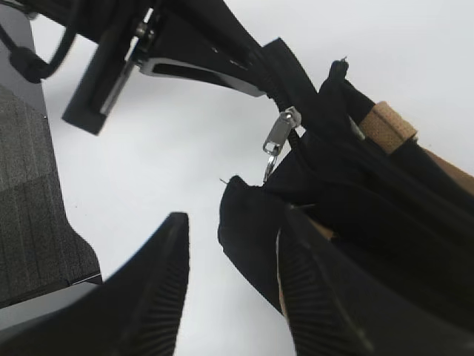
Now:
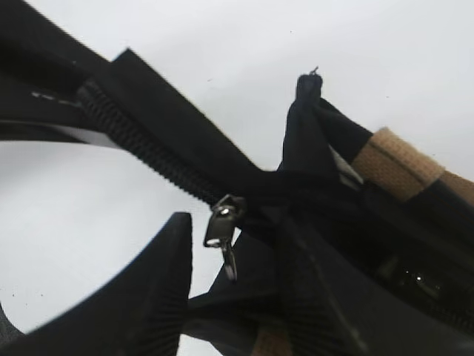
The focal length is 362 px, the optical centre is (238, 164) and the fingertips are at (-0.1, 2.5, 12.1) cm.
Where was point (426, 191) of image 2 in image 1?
[403, 144]
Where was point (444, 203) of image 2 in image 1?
[413, 152]
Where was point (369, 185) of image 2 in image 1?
[369, 141]
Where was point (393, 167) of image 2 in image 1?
[385, 128]
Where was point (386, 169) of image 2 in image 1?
[380, 129]
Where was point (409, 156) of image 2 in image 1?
[395, 120]
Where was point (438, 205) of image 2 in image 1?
[409, 153]
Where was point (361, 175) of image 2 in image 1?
[364, 134]
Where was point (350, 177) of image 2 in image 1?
[358, 135]
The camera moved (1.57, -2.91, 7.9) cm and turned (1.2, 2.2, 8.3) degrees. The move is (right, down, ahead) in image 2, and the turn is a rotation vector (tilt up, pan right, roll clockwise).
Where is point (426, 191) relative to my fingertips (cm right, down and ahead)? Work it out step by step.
Same point in image 1: (403, 144)
Lens distortion: small
With the camera's turn undone = (403, 144) rotated by (-1.2, -2.2, -8.3) degrees = (382, 130)
Shift in y = 130 − 191 = -61 px
Pixels from centre = 130 − 164 = -34 px
Depth = (focal length × move down − pixels from centre × move ahead) ÷ shift = (362 × (-2.91) − (-34) × 7.9) ÷ (-61) = (-1053.42 − (-268.6)) ÷ (-61) = -784.82 ÷ (-61) = 12.9 cm
Right of the camera = (x − centre x) × depth ÷ focal length = (426 − 238) × 12.9 ÷ 362 = 6.7 cm
Down from the camera = (y − centre y) × depth ÷ focal length = (191 − 164) × 12.9 ÷ 362 = 1.0 cm
From the fingertips = (right, down, depth) − fingertips = (6.7, 1.0, 12.9) − (-0.1, 2.5, 12.1) = (6.8, -1.5, 0.8) cm
Between the fingers? no
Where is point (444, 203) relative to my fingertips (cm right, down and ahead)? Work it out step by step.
Same point in image 1: (413, 152)
Lens distortion: small
With the camera's turn undone = (413, 152) rotated by (-1.2, -2.2, -8.3) degrees = (393, 136)
Shift in y = 136 − 203 = -67 px
Pixels from centre = 136 − 164 = -28 px
Depth = (focal length × move down − pixels from centre × move ahead) ÷ shift = (362 × (-2.91) − (-28) × 7.9) ÷ (-67) = (-1053.42 − (-221.2)) ÷ (-67) = -832.22 ÷ (-67) = 12.4 cm
Right of the camera = (x − centre x) × depth ÷ focal length = (444 − 238) × 12.4 ÷ 362 = 7.1 cm
Down from the camera = (y − centre y) × depth ÷ focal length = (203 − 164) × 12.4 ÷ 362 = 1.3 cm
From the fingertips = (right, down, depth) − fingertips = (7.1, 1.3, 12.4) − (-0.1, 2.5, 12.1) = (7.2, -1.2, 0.3) cm
Between the fingers? no
